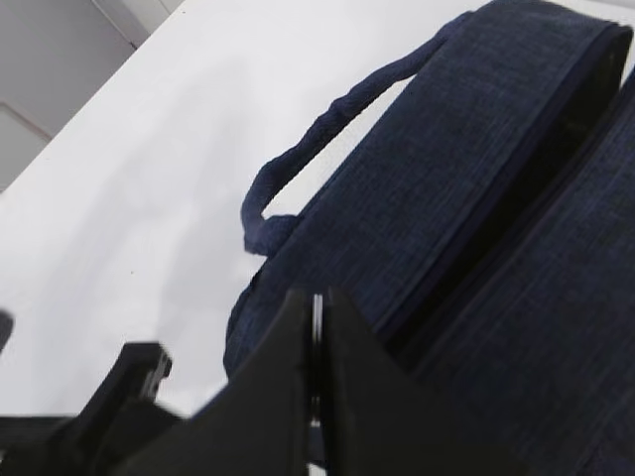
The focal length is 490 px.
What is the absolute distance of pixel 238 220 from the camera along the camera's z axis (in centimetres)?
44.8

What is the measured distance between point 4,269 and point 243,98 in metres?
0.333

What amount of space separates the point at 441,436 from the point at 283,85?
47.5 cm

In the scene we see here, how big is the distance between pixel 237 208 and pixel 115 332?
0.158 metres

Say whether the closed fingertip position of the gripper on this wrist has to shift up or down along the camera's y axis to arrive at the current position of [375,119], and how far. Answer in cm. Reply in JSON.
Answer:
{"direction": "up", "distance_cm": 11.6}

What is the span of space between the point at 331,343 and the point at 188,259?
1.254 feet

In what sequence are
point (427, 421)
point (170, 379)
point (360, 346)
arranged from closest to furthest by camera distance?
1. point (427, 421)
2. point (360, 346)
3. point (170, 379)

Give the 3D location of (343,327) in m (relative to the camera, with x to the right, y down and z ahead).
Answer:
(0.005, 0.021, 0.095)

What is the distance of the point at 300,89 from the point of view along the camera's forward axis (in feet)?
1.615

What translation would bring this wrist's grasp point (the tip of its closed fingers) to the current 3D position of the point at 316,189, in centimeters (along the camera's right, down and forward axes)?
(-0.2, -5.2, 30.6)

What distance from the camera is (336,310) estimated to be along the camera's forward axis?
102 millimetres

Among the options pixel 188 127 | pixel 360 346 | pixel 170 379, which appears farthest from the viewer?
pixel 188 127

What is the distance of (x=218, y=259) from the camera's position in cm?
43.7

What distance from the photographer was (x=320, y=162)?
0.439m

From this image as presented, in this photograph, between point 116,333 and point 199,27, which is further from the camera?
point 199,27

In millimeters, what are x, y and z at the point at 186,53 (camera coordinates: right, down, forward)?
(-164, -205, 601)

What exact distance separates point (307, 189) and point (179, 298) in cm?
15.0

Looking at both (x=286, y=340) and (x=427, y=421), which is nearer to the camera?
(x=427, y=421)

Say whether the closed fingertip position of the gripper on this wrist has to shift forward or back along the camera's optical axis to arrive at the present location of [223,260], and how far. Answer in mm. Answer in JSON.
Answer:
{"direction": "forward", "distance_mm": 314}

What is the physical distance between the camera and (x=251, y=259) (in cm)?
42.2

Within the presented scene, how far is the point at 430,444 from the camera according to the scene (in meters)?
0.061

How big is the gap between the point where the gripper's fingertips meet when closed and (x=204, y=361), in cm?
30.5

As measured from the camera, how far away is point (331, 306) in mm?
104

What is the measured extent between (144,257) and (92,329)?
8.1cm

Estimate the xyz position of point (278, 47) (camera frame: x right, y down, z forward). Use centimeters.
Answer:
(-4.6, -19.0, 53.5)

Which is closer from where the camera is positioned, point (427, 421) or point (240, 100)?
point (427, 421)

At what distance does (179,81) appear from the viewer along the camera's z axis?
1.904 feet
